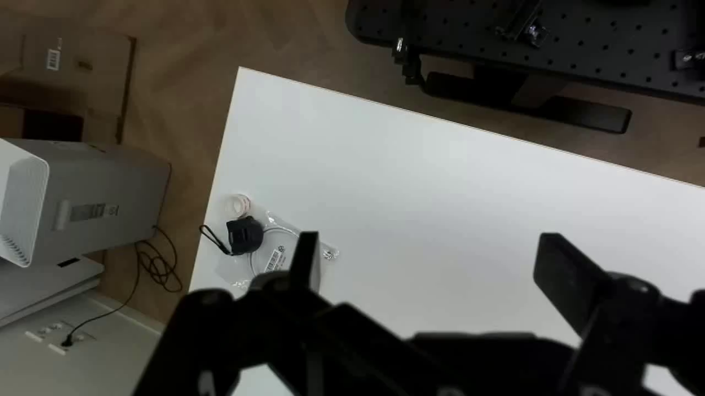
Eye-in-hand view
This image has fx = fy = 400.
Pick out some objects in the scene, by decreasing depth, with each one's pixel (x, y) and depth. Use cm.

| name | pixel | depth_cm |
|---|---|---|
| cardboard box | [56, 65] | 179.9 |
| black power cable | [148, 258] | 179.1 |
| white air purifier | [61, 202] | 126.8 |
| clear tape roll | [239, 205] | 74.2 |
| clear plastic bag | [276, 251] | 73.1 |

